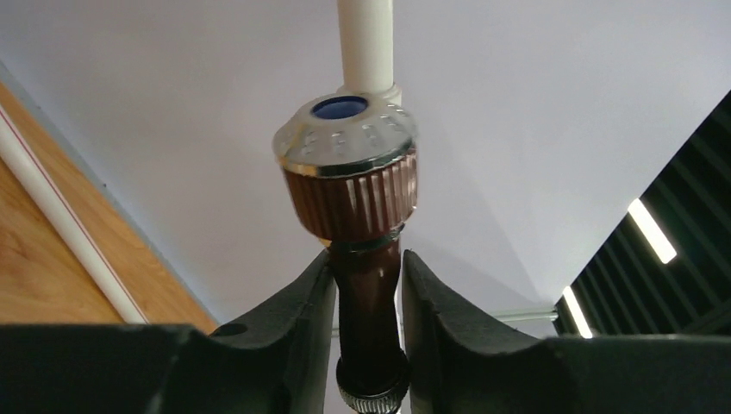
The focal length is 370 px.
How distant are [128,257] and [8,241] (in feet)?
0.680

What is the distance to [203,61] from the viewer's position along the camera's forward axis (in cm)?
43.6

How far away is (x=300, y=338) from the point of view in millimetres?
68

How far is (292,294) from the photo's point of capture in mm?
95

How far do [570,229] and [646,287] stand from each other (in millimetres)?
1582

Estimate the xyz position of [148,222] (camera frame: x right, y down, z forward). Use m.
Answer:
(-0.390, 0.020, 0.644)

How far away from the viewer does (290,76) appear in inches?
18.09

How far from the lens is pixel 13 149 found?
0.391 m

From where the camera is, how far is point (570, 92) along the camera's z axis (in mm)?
524

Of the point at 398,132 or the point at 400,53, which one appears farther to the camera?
the point at 400,53

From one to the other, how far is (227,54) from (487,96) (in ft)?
1.114

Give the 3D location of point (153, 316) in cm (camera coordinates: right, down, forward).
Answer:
(-38.8, 18.7, 65.4)

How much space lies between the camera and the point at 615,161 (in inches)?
25.34

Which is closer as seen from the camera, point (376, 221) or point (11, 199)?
point (376, 221)

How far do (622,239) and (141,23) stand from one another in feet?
7.963

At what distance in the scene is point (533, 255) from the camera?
0.858m

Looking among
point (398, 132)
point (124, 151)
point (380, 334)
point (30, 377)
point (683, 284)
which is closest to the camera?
point (30, 377)
